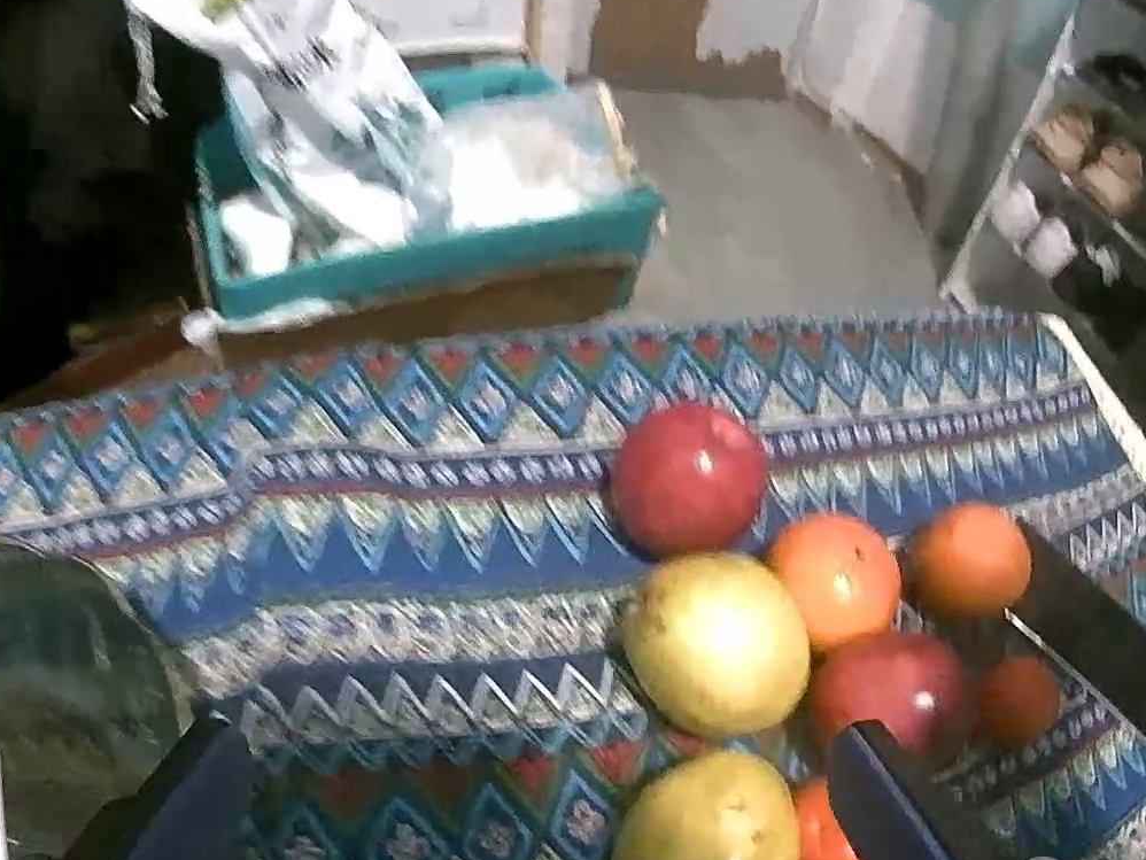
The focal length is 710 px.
### If someone pokes the left side of the dark red apple from the camera's perspective, does it slide closer or farther with respect to the yellow pear?
farther

### Suppose the image is mirrored across its horizontal midline. Is the dark red apple then right or left of centre?
right

